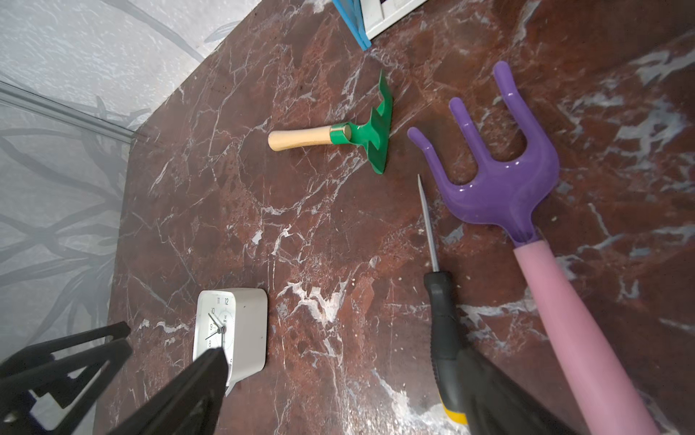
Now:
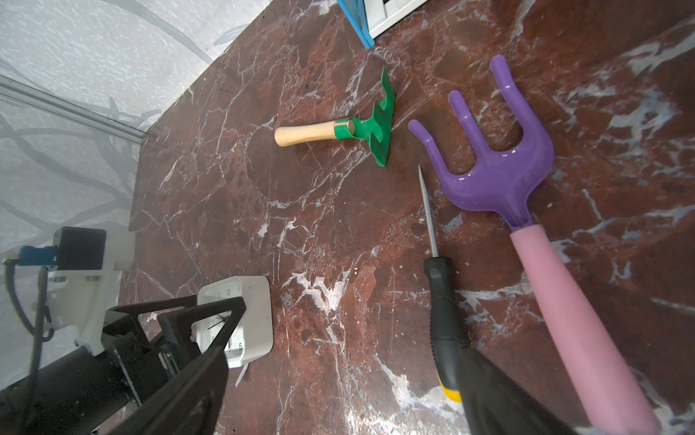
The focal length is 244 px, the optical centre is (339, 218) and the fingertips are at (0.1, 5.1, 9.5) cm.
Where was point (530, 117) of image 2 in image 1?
[534, 126]
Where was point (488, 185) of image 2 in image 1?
[490, 197]
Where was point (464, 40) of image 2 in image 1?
[464, 43]
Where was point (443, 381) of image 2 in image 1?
[444, 400]
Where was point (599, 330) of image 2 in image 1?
[605, 350]
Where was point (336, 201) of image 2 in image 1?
[332, 209]
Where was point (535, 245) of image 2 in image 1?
[539, 262]
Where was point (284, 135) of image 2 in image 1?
[278, 139]
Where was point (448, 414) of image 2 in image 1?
[449, 432]
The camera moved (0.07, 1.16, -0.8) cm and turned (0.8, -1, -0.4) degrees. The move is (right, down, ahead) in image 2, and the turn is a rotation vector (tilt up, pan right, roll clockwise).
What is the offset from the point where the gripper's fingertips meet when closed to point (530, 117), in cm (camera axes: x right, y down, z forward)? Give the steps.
Match in image 1: (534, 126)
Lens distortion: small
With the camera's turn undone = (534, 126) rotated by (-0.8, 1, 0.4) degrees = (541, 130)
Parallax in y = 130 - 117 = 13 px
Pixels from centre = 130 - 218 = -88 px
Depth = (focal length * move down - pixels from centre * move ahead) / parallax = (244 * 1.16 - (-88) * (-0.8)) / 13 = (283.04 - 70.4) / 13 = 212.64 / 13 = 16.4 cm
Right of the camera ≈ 12.9 cm
Down from the camera ≈ -6.4 cm
From the fingertips = (right, down, depth) - fingertips = (12.9, -6.4, 16.4) - (0.1, 5.1, 9.5) = (12.8, -11.5, 6.9) cm
Between the fingers? no
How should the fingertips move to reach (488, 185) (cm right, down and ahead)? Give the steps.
Match in image 1: (490, 197)
Lens distortion: small
With the camera's turn undone = (490, 197) rotated by (-0.8, 1, 0.4) degrees = (496, 201)
Parallax in y = 201 - 185 = 16 px
Pixels from centre = 201 - 218 = -17 px
Depth = (focal length * move down - pixels from centre * move ahead) / parallax = (244 * 1.16 - (-17) * (-0.8)) / 16 = (283.04 - 13.6) / 16 = 269.44 / 16 = 16.8 cm
Right of the camera = (x - centre x) * depth / focal length = (488 - 339) * 16.8 / 244 = 10.3 cm
Down from the camera = (y - centre y) * depth / focal length = (185 - 218) * 16.8 / 244 = -2.3 cm
From the fingertips = (right, down, depth) - fingertips = (10.3, -2.3, 16.8) - (0.1, 5.1, 9.5) = (10.2, -7.4, 7.3) cm
Between the fingers? no
